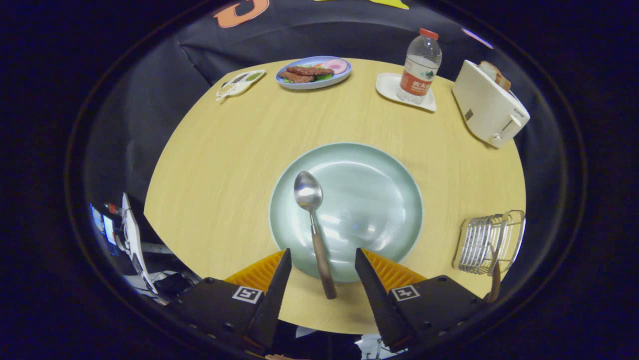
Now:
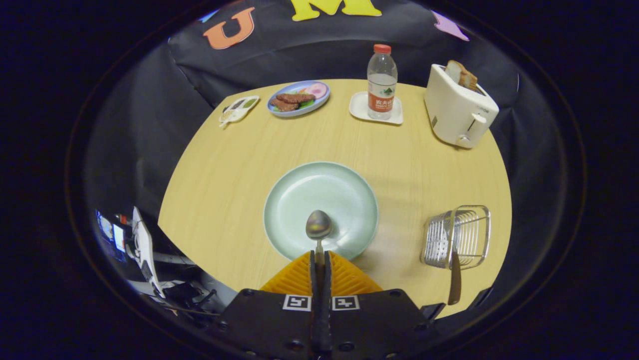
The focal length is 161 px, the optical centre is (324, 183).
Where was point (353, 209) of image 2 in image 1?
[390, 205]
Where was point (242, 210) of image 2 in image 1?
[239, 201]
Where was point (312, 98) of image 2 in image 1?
[331, 72]
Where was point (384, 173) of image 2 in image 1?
[422, 163]
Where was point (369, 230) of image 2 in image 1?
[409, 232]
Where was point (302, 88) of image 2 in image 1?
[317, 62]
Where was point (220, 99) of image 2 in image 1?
[221, 76]
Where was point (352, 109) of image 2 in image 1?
[380, 88]
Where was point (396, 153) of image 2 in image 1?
[432, 141]
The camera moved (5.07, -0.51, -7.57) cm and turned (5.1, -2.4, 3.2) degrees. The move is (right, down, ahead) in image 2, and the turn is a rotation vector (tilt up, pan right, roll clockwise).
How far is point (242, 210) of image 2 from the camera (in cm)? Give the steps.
In image 1: (239, 201)
Lens distortion: too large to triangulate
Depth ≈ 31.7 cm
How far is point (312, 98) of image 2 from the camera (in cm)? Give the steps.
In image 1: (331, 72)
Lens distortion: too large to triangulate
Depth ≈ 41.9 cm
